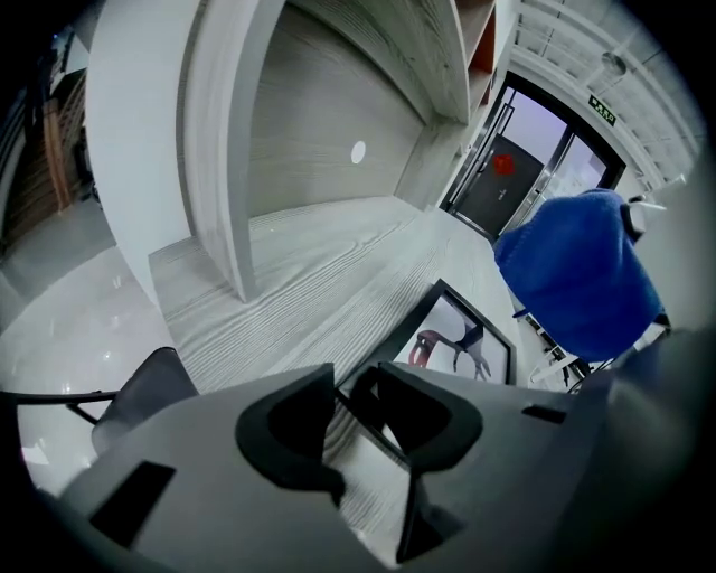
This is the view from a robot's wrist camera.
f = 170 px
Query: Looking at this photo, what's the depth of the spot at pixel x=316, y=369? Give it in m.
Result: 0.089 m.
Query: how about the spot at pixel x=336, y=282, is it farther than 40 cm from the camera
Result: No.
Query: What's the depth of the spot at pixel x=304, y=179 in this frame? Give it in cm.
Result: 24.8 cm.
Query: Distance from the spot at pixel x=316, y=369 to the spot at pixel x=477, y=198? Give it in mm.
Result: 3074 mm.
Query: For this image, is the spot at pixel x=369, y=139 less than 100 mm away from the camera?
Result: No.
